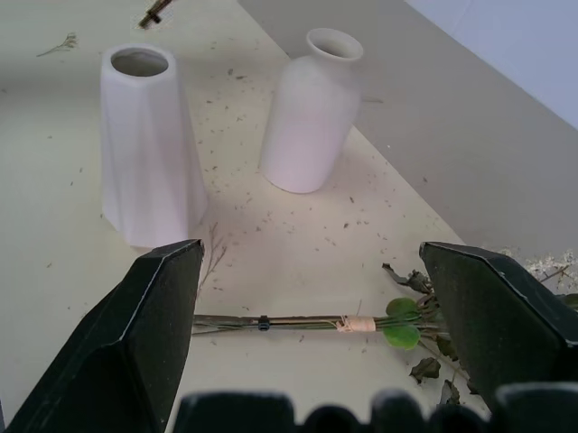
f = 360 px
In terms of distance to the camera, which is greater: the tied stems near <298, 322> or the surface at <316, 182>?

surface at <316, 182>

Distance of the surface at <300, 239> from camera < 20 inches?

Yep.

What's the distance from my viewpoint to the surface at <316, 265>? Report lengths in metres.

0.313

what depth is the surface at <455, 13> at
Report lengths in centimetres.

67.8

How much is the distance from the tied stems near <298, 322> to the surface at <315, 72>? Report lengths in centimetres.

18.6

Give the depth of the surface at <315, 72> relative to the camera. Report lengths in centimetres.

27.0

